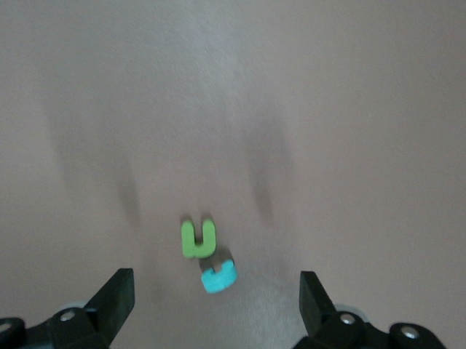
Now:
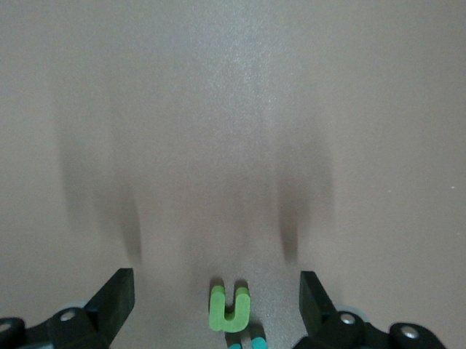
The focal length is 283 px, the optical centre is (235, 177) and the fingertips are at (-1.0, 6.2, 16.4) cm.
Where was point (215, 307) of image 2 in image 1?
[186, 237]
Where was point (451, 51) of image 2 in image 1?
out of view
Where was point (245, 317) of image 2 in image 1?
[213, 242]
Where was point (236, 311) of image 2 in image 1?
[204, 239]
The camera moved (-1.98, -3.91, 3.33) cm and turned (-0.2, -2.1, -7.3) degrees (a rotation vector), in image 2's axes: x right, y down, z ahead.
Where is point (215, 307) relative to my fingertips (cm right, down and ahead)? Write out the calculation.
Same point in image 1: (186, 237)
Lens distortion: small
Without the rotation = (186, 237) rotated by (0.2, 2.1, 7.3) degrees = (190, 230)
Parallax in y = 230 − 307 = -77 px
Pixels from centre = 230 − 177 = 53 px
Depth = (focal length × move down − pixels from centre × move ahead) / parallax = (283 × (-3.91) − 53 × 3.33) / (-77) = (-1106.53 − 176.49) / (-77) = -1283.02 / (-77) = 16.7 cm
Right of the camera = (x − centre x) × depth / focal length = (215 − 235) × 16.7 / 283 = -1.2 cm
Down from the camera = (y − centre y) × depth / focal length = (307 − 177) × 16.7 / 283 = 7.7 cm
Offset = (right, down, depth) − fingertips = (-1.2, 7.7, 16.7) − (-1.0, 6.2, 16.4) = (-0.2, 1.5, 0.3) cm
Between the fingers? maybe
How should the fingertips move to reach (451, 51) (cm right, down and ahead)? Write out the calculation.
Same point in image 1: out of view, so can't triangulate
Depth by eye ≈ 16.0 cm
Right of the camera ≈ 12.4 cm
Down from the camera ≈ -7.2 cm
Offset = (right, down, depth) − fingertips = (12.4, -7.2, 16.0) − (-1.0, 6.2, 16.4) = (13.4, -13.4, -0.4) cm
Between the fingers? no
